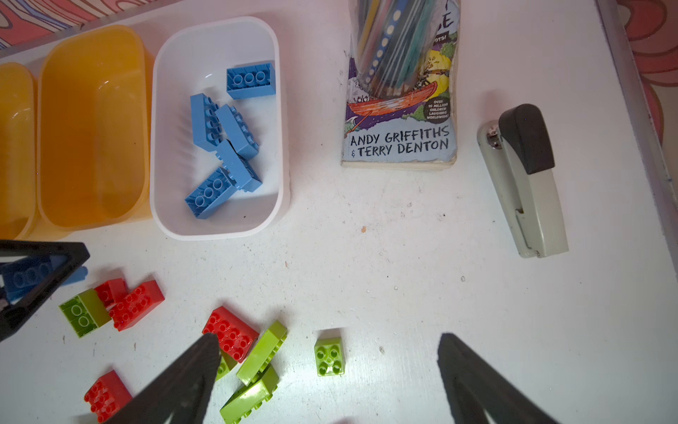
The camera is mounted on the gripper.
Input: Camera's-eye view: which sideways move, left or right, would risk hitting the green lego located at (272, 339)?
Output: left
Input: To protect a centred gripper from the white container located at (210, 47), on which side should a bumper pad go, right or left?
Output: left
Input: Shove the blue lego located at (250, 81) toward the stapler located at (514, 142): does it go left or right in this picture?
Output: right
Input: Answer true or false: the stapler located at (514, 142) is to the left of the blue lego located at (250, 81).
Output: false
